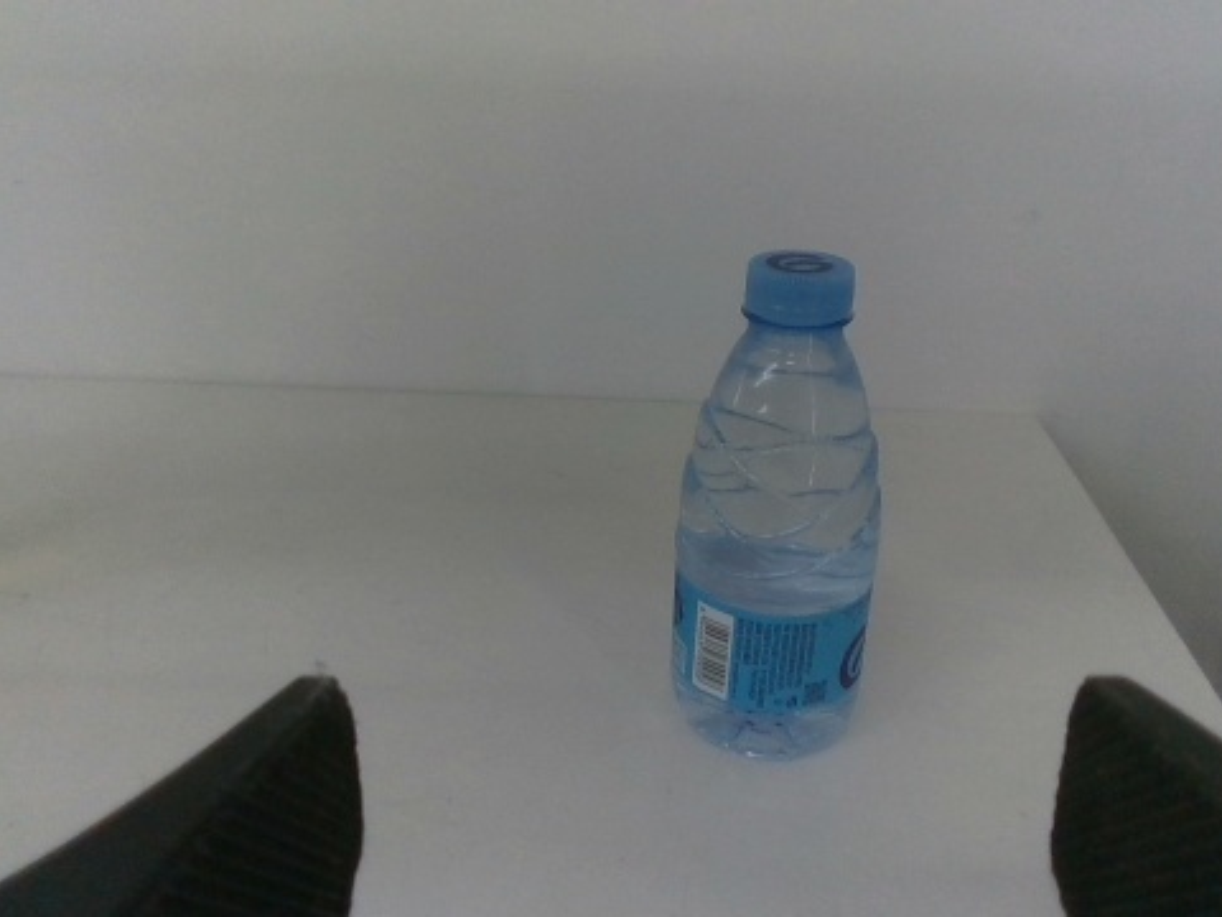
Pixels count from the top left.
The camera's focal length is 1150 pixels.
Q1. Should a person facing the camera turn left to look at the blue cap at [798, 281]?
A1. Yes

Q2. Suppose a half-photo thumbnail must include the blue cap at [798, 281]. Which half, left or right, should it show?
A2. Right

